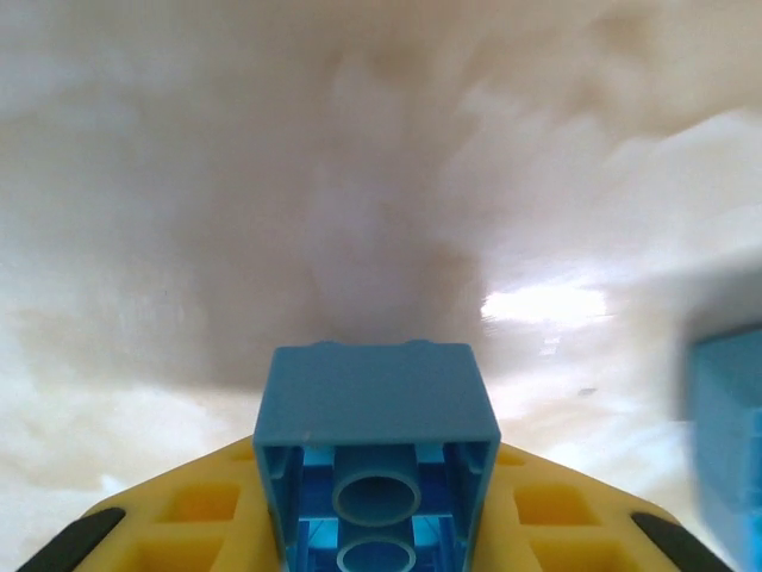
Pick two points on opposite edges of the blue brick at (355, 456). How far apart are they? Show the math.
Real span ~ 3.0 cm
Opposite edges: (256, 456), (495, 456)
Apparent span = 495 - 256 = 239 px
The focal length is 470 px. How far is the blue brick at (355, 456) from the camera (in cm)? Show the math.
Distance from the camera = focal length * real span / apparent span = 470 * 3.0 / 239 = 5.9 cm
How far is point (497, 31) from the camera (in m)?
0.074
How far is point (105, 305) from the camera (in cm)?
9.4
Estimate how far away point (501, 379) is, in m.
0.107
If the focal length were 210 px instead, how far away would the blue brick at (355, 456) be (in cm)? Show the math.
Distance from the camera = focal length * real span / apparent span = 210 * 3.0 / 239 = 2.6 cm
